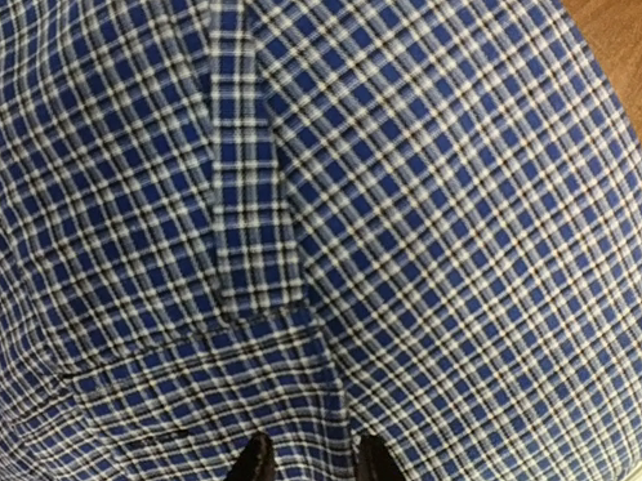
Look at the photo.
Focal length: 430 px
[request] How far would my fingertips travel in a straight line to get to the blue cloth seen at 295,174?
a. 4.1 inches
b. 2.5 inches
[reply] b
